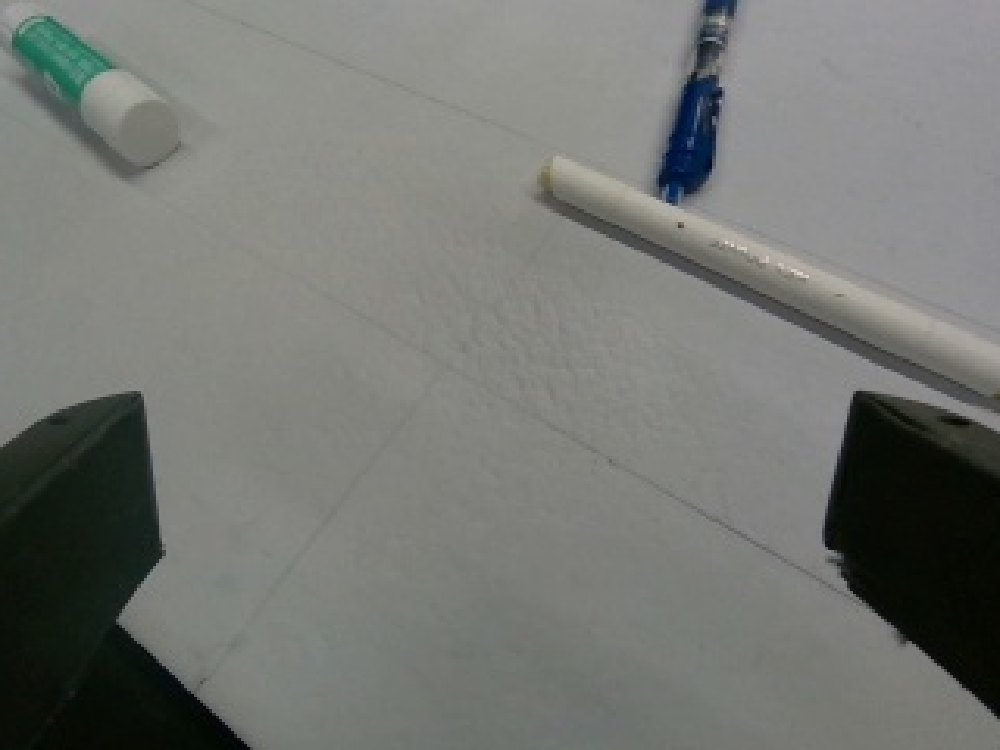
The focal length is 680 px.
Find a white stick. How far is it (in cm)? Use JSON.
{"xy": [785, 276], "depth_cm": 19.8}
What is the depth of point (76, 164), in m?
0.261
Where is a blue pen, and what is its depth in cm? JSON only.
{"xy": [689, 164], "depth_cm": 22.0}
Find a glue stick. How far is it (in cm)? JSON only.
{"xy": [126, 114], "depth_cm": 23.6}
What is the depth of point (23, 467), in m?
0.068
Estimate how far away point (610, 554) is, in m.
0.173
